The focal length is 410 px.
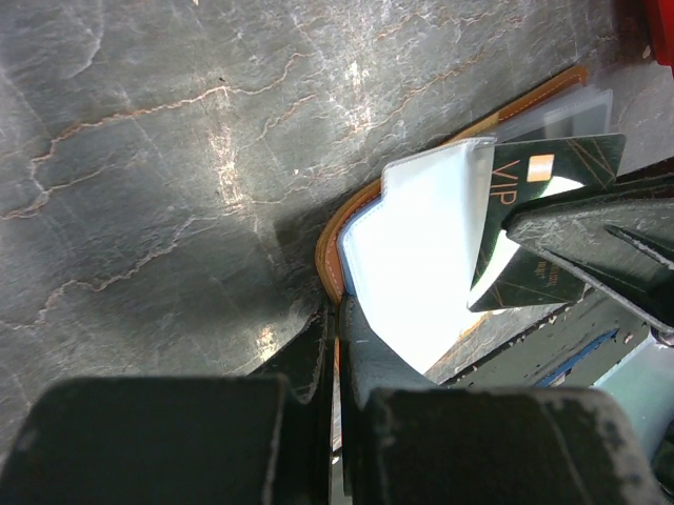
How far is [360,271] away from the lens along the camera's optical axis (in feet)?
0.482

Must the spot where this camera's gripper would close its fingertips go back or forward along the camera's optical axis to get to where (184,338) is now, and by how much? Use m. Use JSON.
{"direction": "back", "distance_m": 0.024}

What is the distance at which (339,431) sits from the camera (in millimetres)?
78

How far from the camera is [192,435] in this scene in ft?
0.102

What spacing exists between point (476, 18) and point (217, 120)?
98 mm

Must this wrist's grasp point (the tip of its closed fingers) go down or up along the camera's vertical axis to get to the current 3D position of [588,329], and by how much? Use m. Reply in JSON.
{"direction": "down", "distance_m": 0.039}

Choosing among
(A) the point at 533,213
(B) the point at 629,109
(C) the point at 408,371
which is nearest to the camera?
(C) the point at 408,371

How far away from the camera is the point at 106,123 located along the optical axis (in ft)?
0.308

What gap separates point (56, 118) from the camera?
8.8 centimetres

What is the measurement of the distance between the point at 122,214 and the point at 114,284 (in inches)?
0.77

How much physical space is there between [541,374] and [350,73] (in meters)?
0.262

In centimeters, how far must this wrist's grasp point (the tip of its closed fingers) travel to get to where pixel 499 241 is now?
7.7

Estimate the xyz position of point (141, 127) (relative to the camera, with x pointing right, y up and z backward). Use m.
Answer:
(-0.048, 0.030, -0.098)

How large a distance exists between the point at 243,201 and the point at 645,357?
0.479m

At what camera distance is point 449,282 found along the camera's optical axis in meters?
0.179

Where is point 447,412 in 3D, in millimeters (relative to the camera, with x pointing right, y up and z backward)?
(8, -12, -32)

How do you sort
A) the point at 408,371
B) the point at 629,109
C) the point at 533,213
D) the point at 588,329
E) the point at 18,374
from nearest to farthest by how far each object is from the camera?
the point at 408,371 < the point at 18,374 < the point at 533,213 < the point at 629,109 < the point at 588,329

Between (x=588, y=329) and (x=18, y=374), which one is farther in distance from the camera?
(x=588, y=329)

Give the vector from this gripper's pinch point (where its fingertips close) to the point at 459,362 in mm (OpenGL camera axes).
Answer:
(66, -40, -76)

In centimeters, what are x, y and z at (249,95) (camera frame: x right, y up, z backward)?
(-2.5, 4.2, -10.9)

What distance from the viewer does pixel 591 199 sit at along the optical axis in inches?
6.23

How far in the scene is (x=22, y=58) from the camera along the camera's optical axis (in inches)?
3.23

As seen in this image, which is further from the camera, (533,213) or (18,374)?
(533,213)

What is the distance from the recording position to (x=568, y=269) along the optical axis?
17.3 centimetres
